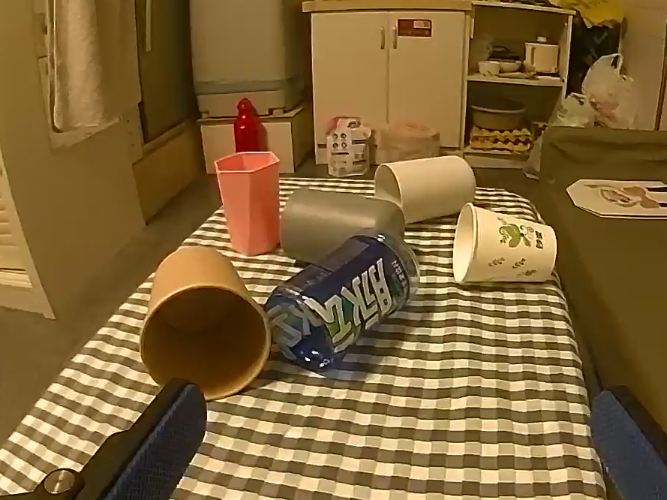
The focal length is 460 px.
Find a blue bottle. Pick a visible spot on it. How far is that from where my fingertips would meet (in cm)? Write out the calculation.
Where the fingertips would meet: pixel (404, 378), depth ≈ 12.9 cm
Blue bottle: pixel (353, 290), depth ≈ 31.0 cm
Forward = object depth - fingertip depth = 31.0 - 12.9 = 18.1 cm
Right of the fingertips ≈ -3.3 cm
Down from the fingertips ≈ -1.0 cm
Straight-line distance = √(forward² + right² + down²) = √(18.1² + (-3.3)² + (-1.0)²) = 18.4 cm
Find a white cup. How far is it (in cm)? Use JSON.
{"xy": [494, 245], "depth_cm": 38.4}
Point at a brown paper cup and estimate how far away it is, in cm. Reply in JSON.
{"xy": [206, 334], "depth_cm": 34.2}
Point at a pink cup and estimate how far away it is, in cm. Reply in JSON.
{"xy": [248, 178], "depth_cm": 41.7}
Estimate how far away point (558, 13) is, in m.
1.864
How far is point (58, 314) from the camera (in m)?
1.120
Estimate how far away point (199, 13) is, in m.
1.757
